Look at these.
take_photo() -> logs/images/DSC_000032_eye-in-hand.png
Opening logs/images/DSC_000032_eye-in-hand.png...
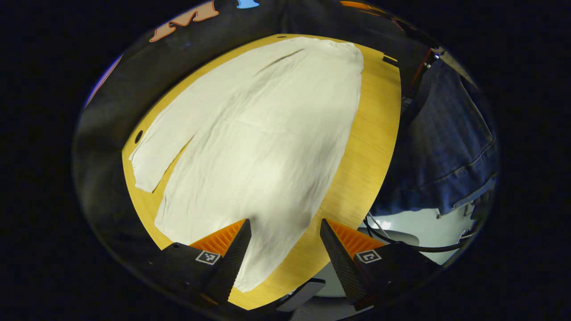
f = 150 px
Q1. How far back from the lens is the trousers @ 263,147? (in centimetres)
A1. 18.7

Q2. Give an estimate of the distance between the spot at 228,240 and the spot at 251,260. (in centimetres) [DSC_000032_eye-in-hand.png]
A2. 8.0

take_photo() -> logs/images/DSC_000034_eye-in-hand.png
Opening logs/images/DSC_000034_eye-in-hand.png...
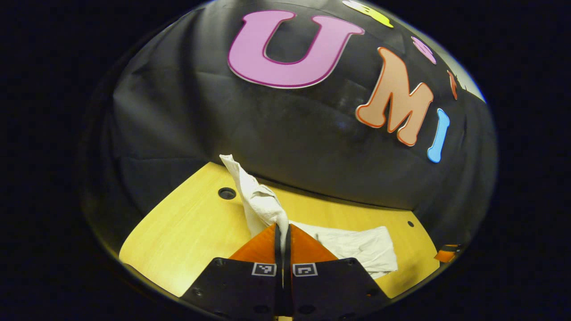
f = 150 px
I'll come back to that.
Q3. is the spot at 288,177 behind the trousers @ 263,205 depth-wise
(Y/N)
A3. Y

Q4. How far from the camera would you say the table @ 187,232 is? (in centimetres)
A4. 22.2

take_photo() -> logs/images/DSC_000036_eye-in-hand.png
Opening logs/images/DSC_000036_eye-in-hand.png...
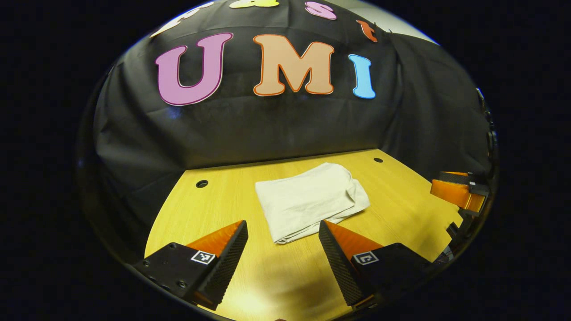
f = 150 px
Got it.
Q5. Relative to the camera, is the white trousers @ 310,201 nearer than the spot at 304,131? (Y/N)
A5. Y

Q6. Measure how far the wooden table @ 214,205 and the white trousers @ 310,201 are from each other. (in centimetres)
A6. 30.1

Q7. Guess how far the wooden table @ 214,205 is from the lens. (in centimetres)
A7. 40.3

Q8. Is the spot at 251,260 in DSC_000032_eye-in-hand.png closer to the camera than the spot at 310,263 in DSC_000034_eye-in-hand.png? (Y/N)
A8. N

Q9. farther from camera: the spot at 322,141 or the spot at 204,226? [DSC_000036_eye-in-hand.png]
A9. spot at 322,141

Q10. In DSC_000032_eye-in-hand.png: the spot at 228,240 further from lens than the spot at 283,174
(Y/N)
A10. N

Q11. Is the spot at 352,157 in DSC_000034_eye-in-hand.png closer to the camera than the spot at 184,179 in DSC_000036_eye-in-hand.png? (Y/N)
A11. Y

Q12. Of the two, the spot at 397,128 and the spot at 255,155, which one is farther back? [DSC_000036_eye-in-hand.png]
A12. spot at 397,128

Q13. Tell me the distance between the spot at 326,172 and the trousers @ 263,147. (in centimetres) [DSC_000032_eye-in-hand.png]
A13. 8.8

